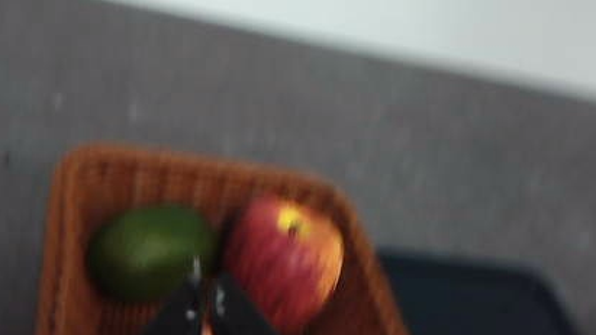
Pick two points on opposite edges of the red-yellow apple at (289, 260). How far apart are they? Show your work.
Physical size: about 6.7 cm
Edges: (243, 214), (327, 298)
Size in pixels = sqrt((327 - 243)^2 + (298 - 214)^2) = 119 px
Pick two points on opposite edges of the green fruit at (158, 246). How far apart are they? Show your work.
Physical size: about 7.2 cm
Edges: (94, 279), (207, 222)
Size in pixels = sqrt((207 - 94)^2 + (279 - 222)^2) = 127 px
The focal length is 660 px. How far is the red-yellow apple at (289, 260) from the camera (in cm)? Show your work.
Distance = focal length * physical size / size in pixels = 660 * 6.7 / 119 = 37.2 cm
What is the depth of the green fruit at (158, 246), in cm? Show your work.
Distance = focal length * physical size / size in pixels = 660 * 7.2 / 127 = 37.4 cm
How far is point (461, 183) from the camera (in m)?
0.62
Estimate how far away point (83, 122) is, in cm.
53.4
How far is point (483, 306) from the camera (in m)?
0.49
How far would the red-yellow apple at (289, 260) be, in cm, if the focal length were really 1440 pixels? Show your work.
Distance = focal length * physical size / size in pixels = 1440 * 6.7 / 119 = 81.1 cm
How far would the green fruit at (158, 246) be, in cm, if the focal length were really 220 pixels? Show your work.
Distance = focal length * physical size / size in pixels = 220 * 7.2 / 127 = 12.5 cm
